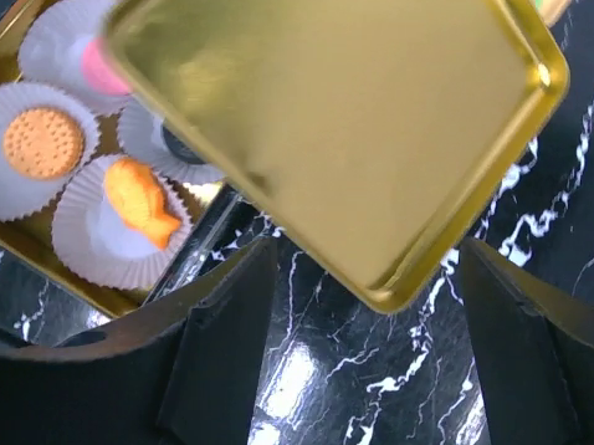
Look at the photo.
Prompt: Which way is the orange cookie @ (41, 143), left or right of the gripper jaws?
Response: left

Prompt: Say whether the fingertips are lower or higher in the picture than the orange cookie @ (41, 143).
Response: lower

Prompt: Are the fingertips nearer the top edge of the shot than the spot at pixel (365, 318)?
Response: yes

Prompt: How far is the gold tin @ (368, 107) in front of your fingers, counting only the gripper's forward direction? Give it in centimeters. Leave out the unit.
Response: 9.4

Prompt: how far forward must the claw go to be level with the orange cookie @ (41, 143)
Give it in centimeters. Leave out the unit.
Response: 14.4

